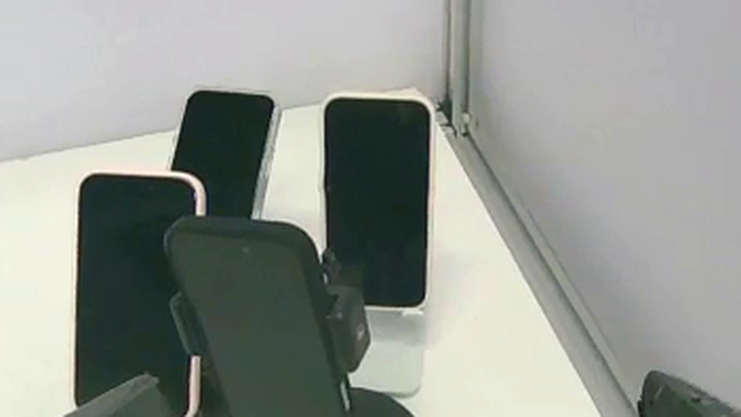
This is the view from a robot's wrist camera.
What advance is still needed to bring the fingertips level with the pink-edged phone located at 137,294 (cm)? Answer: Roughly 22.2 centimetres.
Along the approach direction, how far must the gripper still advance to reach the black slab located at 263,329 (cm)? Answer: Roughly 15.1 centimetres.
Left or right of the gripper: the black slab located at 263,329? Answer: Left.
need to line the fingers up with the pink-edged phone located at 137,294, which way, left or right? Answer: Left.
